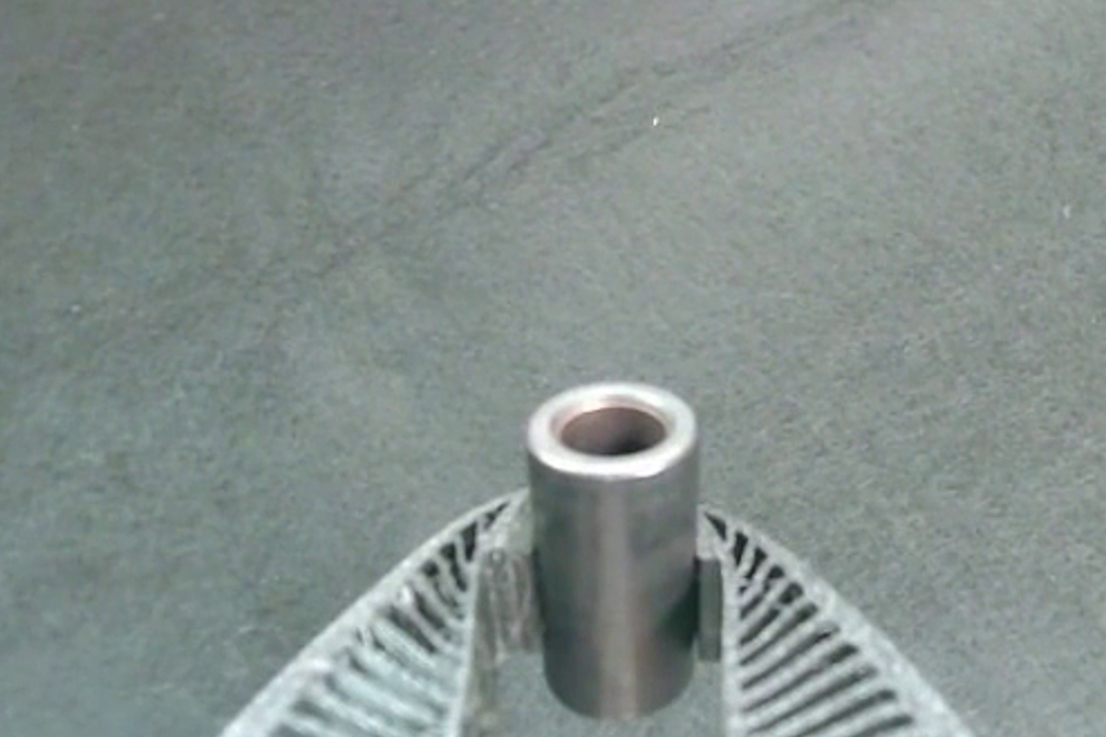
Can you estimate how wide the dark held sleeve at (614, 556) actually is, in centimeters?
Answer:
1.8 centimeters.
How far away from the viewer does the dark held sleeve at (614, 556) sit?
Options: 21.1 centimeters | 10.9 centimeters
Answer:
10.9 centimeters
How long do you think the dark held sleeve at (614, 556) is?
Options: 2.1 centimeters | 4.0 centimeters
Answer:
4.0 centimeters
